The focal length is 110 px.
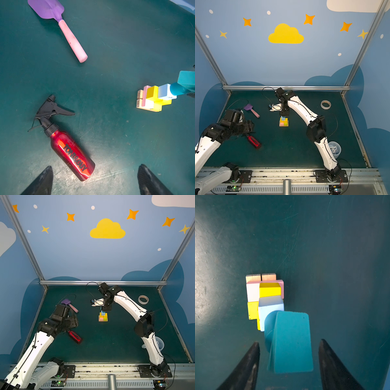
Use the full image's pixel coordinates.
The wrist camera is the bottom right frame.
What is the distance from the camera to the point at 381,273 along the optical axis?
27.1 centimetres

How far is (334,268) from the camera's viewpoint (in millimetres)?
233

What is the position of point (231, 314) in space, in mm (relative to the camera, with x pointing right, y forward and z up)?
(-116, 205, -38)

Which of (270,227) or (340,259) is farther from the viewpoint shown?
(340,259)

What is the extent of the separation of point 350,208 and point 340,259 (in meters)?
0.091

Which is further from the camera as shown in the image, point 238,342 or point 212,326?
point 238,342

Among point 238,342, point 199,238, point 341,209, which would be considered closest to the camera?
point 199,238

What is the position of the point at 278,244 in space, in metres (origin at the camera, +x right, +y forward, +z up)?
(-0.025, 0.189, 0.082)

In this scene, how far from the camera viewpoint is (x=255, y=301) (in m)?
0.177

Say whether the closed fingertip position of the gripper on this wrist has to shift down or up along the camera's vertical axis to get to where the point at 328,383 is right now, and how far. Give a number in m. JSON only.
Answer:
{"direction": "down", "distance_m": 0.018}

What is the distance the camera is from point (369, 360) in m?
0.357

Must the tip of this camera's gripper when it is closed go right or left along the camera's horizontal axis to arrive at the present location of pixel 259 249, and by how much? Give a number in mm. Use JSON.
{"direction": "left", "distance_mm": 52}

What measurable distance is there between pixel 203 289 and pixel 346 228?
0.283 metres

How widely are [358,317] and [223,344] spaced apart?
317 millimetres

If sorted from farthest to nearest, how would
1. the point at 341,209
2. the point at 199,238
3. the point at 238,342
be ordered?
the point at 238,342
the point at 341,209
the point at 199,238

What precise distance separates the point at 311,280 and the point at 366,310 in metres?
0.174

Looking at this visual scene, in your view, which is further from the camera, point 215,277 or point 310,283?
point 310,283

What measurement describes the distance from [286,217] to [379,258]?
22.6cm

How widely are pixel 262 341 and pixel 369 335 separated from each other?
29.1 centimetres

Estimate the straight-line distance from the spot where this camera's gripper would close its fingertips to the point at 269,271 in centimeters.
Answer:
13.5

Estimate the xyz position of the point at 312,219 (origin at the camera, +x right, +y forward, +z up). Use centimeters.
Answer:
(3.6, 19.2, 12.3)

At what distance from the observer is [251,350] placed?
0.272ft

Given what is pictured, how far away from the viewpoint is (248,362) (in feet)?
0.241

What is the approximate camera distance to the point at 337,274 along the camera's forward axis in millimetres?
239

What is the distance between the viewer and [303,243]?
0.200 metres

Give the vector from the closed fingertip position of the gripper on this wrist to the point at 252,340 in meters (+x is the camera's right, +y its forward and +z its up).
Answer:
(-0.078, 0.135, -0.049)

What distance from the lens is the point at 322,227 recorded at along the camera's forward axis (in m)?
0.201
